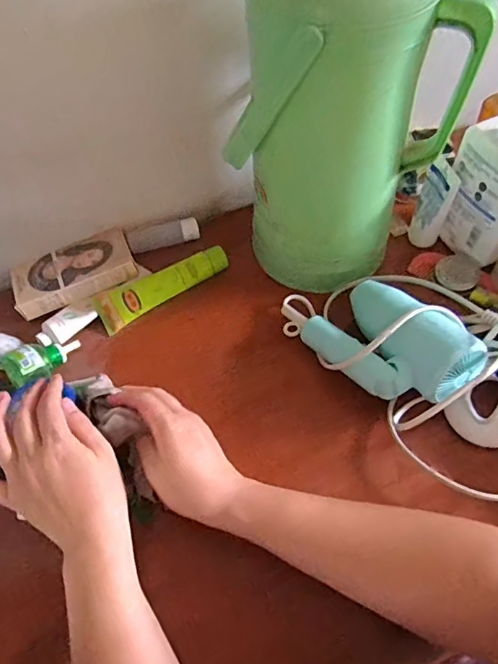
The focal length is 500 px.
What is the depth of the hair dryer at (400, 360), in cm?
47.6
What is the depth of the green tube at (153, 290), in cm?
56.1
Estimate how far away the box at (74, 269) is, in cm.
57.3
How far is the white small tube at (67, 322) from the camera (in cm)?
55.9
